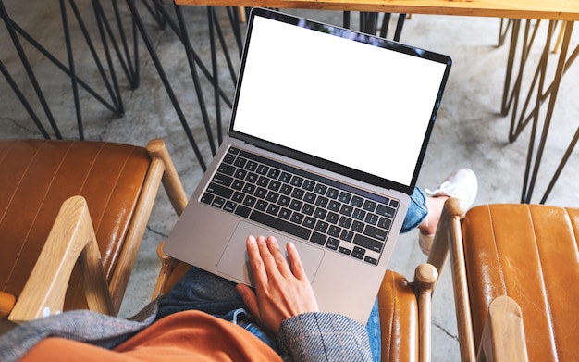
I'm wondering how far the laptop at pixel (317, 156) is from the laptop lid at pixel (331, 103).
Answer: About 8.6 centimeters.
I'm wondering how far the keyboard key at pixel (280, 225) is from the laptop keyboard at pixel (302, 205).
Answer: About 4.6 centimeters.
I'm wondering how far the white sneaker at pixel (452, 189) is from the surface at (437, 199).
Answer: About 5.5 centimeters.
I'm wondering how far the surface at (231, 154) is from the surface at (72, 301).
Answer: About 32.5 centimeters.
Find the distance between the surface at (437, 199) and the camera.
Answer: I'd estimate 155.2 centimeters.
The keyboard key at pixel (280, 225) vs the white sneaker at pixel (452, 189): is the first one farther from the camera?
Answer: No
